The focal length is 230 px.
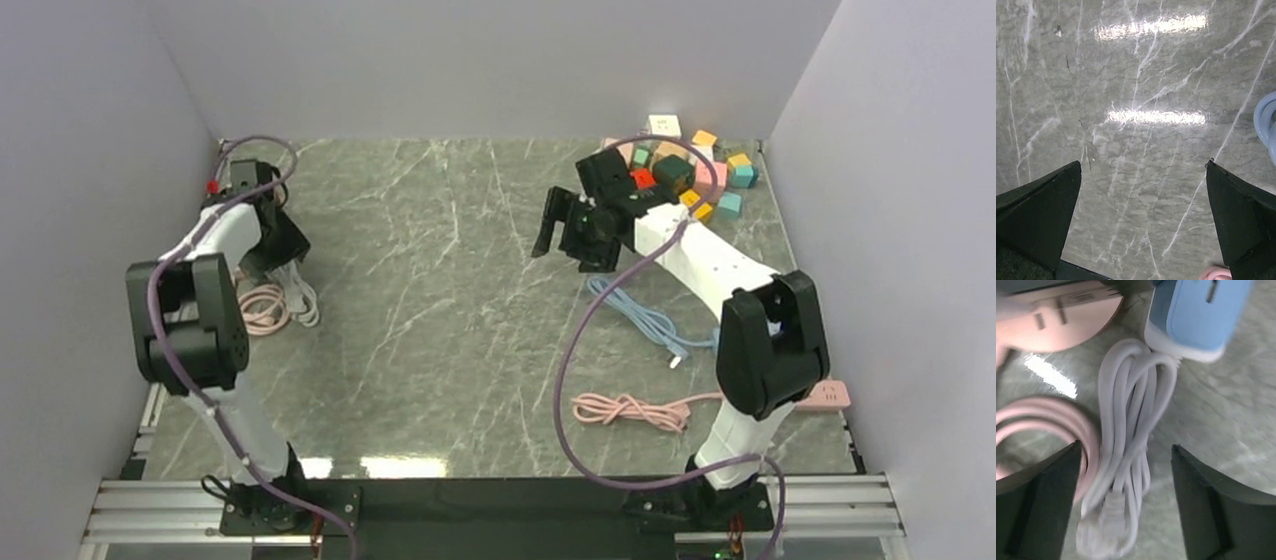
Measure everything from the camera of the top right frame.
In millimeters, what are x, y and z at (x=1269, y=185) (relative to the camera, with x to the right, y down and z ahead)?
(133, 46, 220)

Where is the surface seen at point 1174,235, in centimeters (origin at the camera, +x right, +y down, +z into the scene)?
(5.2, 13.0, 30.8)

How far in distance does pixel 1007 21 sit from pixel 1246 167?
1.053ft

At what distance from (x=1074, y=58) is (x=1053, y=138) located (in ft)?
0.406

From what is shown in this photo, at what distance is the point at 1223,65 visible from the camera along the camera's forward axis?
19.5 cm

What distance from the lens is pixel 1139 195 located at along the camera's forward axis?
305 millimetres

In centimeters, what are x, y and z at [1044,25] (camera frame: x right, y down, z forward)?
(-10.3, -12.9, 26.2)

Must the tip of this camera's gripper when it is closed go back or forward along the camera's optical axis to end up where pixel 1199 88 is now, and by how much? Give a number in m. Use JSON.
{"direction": "forward", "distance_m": 0.063}

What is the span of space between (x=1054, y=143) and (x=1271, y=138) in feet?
0.916

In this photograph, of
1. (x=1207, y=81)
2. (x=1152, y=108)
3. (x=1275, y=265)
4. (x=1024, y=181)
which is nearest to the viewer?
(x=1275, y=265)

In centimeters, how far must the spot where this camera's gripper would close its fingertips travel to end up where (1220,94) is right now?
11.1

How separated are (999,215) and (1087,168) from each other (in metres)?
0.256

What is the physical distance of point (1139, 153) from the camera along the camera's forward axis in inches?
10.88

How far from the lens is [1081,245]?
0.421 metres

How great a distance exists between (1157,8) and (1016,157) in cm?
32.9

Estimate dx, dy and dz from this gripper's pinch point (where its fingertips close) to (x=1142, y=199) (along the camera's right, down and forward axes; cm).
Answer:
(0.5, 6.2, 15.6)

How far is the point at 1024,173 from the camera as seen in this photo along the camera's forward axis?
1.323 ft

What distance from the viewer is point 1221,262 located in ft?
0.951

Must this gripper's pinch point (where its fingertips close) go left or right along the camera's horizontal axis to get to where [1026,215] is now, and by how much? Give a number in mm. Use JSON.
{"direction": "left", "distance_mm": 46}

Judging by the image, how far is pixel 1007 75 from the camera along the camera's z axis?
32.3 centimetres

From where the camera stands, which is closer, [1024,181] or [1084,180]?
[1084,180]

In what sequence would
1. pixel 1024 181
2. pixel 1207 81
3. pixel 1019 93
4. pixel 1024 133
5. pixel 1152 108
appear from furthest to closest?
pixel 1024 181, pixel 1024 133, pixel 1019 93, pixel 1152 108, pixel 1207 81

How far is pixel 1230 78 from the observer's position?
0.197 m

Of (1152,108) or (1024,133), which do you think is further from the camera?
(1024,133)

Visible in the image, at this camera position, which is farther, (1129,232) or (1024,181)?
(1024,181)

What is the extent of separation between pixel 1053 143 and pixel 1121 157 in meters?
0.114

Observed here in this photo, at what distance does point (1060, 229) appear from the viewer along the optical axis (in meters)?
0.120
